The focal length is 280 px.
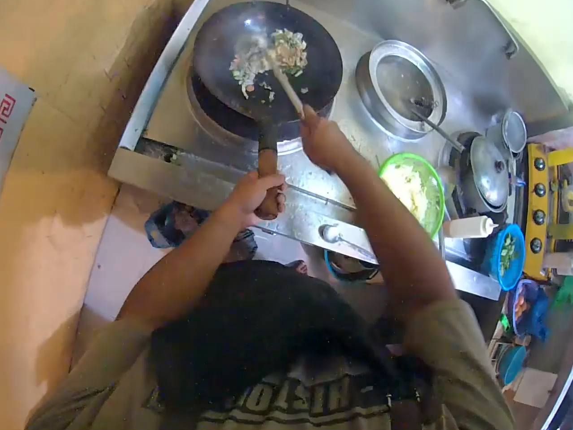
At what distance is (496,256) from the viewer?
2.537 ft

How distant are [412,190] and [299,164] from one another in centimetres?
31.3

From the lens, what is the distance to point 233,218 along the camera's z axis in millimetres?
447

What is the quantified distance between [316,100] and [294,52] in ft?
0.507

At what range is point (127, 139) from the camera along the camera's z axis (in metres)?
0.567

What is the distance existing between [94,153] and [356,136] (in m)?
0.866

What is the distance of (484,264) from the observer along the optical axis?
0.824 m

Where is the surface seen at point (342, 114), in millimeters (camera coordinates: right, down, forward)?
(169, -284, 755)

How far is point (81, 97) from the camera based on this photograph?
60.5cm

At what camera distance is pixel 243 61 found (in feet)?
2.046

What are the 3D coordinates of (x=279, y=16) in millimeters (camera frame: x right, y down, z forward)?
(5, -522, 600)

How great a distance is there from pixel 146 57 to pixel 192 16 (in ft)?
1.282

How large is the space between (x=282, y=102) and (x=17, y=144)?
0.669m

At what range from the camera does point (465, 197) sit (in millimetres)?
769

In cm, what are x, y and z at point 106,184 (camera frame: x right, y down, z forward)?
(-75.2, -12.7, 99.2)

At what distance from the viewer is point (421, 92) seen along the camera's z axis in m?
0.771

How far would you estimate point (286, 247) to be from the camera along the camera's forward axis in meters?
1.442
